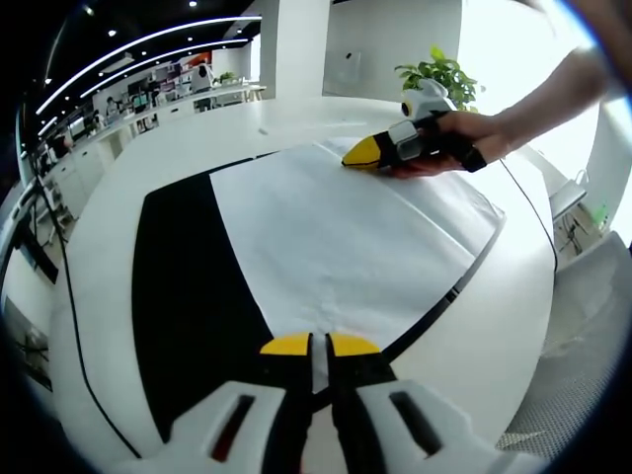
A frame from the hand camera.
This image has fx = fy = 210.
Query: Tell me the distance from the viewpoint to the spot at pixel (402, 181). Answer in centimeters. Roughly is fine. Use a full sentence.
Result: The distance between the lens and the spot at pixel (402, 181) is 25 cm.
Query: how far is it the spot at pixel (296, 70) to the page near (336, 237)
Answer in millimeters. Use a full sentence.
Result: As the crow flies, the spot at pixel (296, 70) to the page near (336, 237) is 2955 mm.
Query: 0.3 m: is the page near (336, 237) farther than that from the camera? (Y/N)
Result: N
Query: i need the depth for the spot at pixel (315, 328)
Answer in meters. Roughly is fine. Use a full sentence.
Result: Relative to the camera, the spot at pixel (315, 328) sits at a depth of 0.13 m.
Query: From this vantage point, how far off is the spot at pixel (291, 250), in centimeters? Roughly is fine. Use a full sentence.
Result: The camera is separated from the spot at pixel (291, 250) by 17 cm.
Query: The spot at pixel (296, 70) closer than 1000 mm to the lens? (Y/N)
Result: N
